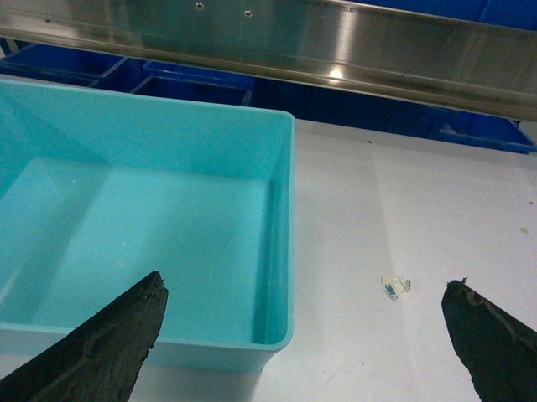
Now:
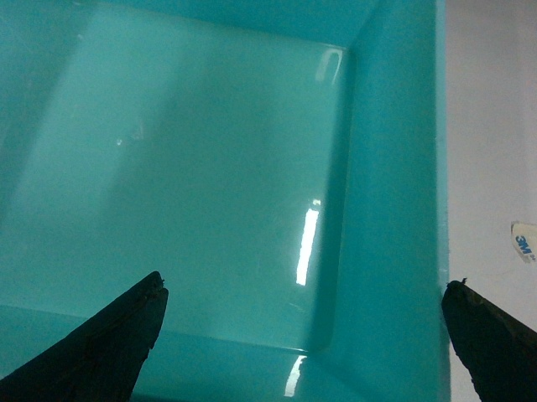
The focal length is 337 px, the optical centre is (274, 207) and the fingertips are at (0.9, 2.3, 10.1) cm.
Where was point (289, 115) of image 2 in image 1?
[234, 222]
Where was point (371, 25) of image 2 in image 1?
[277, 168]
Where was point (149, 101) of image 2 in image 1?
[145, 221]
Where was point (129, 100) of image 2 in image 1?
[131, 221]
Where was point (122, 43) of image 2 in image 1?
[127, 188]
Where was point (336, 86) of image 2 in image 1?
[262, 203]
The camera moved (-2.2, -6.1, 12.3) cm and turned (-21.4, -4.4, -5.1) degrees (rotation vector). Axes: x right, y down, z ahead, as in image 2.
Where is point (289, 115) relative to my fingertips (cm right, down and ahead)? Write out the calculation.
Same point in image 1: (234, 222)
Lens distortion: small
Without the rotation = (234, 222) rotated by (21.4, 4.4, 5.1) degrees = (263, 90)
Parallax in x = 263 − 289 = -26 px
Pixels from centre = 263 − 274 = -11 px
Depth = (focal length × move right − pixels from centre × move ahead) ÷ parallax = (337 × (-2.2) − (-11) × 12.3) ÷ (-26) = (-741.4 − (-135.3)) ÷ (-26) = -606.1 ÷ (-26) = 23.3 cm
Right of the camera = (x − centre x) × depth ÷ focal length = (289 − 274) × 23.3 ÷ 337 = 1.0 cm
Down from the camera = (y − centre y) × depth ÷ focal length = (115 − 207) × 23.3 ÷ 337 = -6.4 cm
Offset = (right, down, depth) − fingertips = (1.0, -6.4, 23.3) − (0.9, 2.3, 10.1) = (0.1, -8.7, 13.2) cm
Between the fingers? no
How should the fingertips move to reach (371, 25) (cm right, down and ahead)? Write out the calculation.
Same point in image 1: (277, 168)
Lens distortion: small
Without the rotation = (277, 168) rotated by (21.4, 4.4, 5.1) degrees = (315, 29)
Parallax in x = 315 − 371 = -56 px
Pixels from centre = 315 − 274 = 41 px
Depth = (focal length × move right − pixels from centre × move ahead) ÷ parallax = (337 × (-2.2) − 41 × 12.3) ÷ (-56) = (-741.4 − 504.3) ÷ (-56) = -1245.7 ÷ (-56) = 22.2 cm
Right of the camera ≈ 6.4 cm
Down from the camera ≈ -12.2 cm
Offset = (right, down, depth) − fingertips = (6.4, -12.2, 22.2) − (0.9, 2.3, 10.1) = (5.5, -14.5, 12.1) cm
Between the fingers? no
